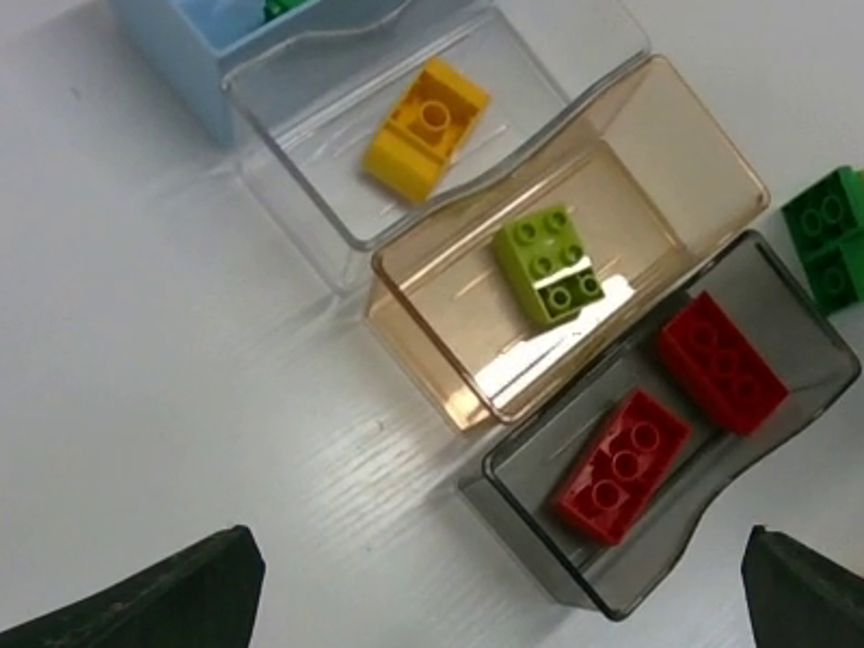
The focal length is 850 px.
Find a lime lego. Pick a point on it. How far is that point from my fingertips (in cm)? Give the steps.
Where the fingertips would meet: at (499, 551), depth ≈ 14.9 cm
Lime lego: at (547, 271), depth ≈ 37.2 cm
Ahead = object depth − fingertip depth = 37.2 − 14.9 = 22.3 cm
Right of the fingertips ≈ 1.1 cm
Down from the fingertips ≈ -9.5 cm
Straight-line distance = √(ahead² + right² + down²) = √(22.3² + 1.1² + (-9.5)²) = 24.3 cm
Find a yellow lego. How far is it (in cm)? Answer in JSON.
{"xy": [422, 128], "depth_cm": 36.2}
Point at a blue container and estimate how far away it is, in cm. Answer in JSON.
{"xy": [160, 14], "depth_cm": 29.9}
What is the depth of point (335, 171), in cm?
37.0
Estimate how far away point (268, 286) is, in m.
0.356
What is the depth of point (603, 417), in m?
0.393
